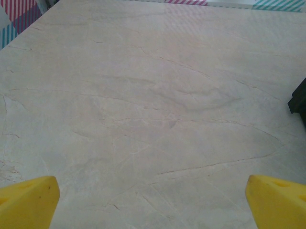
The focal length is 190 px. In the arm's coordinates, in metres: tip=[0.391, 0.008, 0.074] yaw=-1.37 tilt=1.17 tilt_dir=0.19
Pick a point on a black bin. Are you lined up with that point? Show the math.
Black bin: pixel (298, 100)
Where the gripper would land if it went straight down: (149, 214)
Gap right in the picture ≈ 0.148 m
Gap up in the picture ≈ 0.096 m
Picture right, in the arm's axes = (cos(yaw), sin(yaw)) = (cos(-1.37), sin(-1.37)) = (0.199, -0.980)
Picture up, in the arm's axes = (-sin(yaw), cos(yaw)) = (0.980, 0.199)
Move = gap right × picture right + gap up × picture up = 0.148 × (0.199, -0.980) + 0.096 × (0.980, 0.199) = (0.124, -0.126) m
Target = tip + move = (0.391, 0.008) + (0.124, -0.126) = (0.515, -0.118) m
Distance to move = √(0.124² + (-0.126)²) = 0.177 m
Lined up (within 0.02 m)? 0.177 ≥ 0.02, so no
